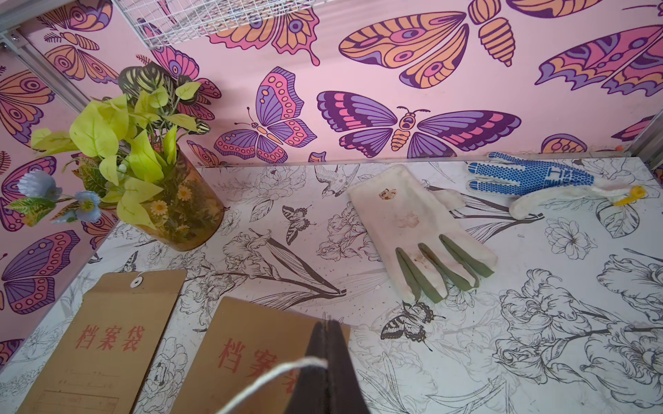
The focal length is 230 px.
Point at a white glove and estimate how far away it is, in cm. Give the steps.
Position in the image: (424, 246)
Endpoints: (392, 166), (449, 278)
Apparent size = √((449 − 392)² + (278 − 166)²) = 126 px
True size ≈ 22.8 cm
Depth = focal length × true size ÷ apparent size = 230 × 22.8 ÷ 126 = 41.6 cm
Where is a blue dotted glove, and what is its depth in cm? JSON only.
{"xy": [523, 176], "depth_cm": 40.3}
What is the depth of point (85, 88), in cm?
58.1
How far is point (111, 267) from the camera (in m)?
0.540
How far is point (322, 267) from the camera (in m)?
0.414
